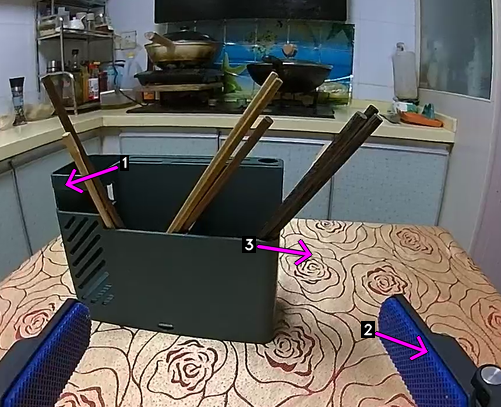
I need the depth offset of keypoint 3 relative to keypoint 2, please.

42.4 centimetres.

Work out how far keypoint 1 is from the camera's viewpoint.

29.3 centimetres.

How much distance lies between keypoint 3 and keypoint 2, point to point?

42.7 centimetres.

